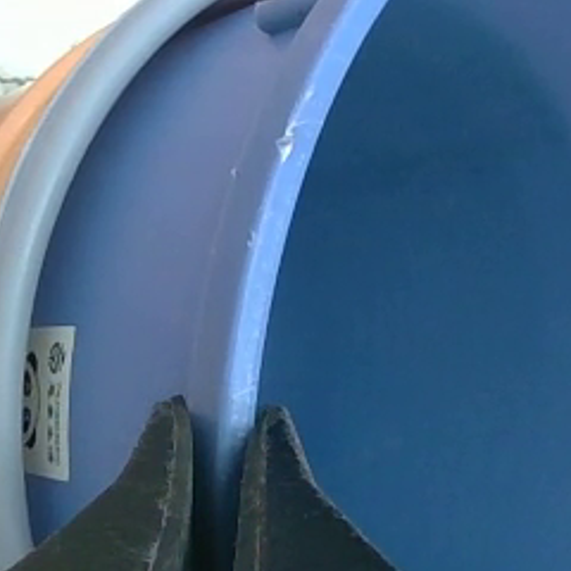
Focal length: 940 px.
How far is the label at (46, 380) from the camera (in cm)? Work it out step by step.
Physical span ≈ 3.0 cm
Edges: (43, 476), (49, 326)
Span in the image = √((49 − 43)² + (476 − 326)²) = 150 px
Depth = focal length × physical span / span in the image = 940 × 3.0 / 150 = 18.8 cm
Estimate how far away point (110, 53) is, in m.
0.188
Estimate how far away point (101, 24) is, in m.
0.538
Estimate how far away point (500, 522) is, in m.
0.313
